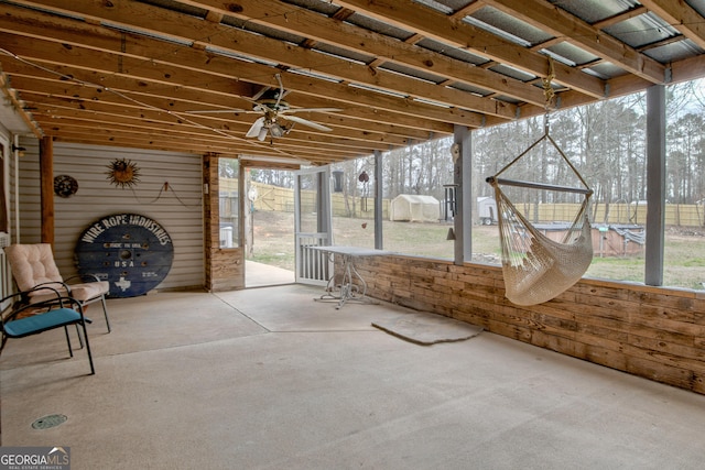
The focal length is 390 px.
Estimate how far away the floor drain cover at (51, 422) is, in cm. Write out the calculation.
Edges: (31, 425), (67, 417)
True size: about 22.0 cm
Size in the image = sqrt((67 - 31)^2 + (425 - 417)^2) = 37 px
Depth = focal length * true size / size in the image = 390 * 22.0 / 37 = 231.9 cm
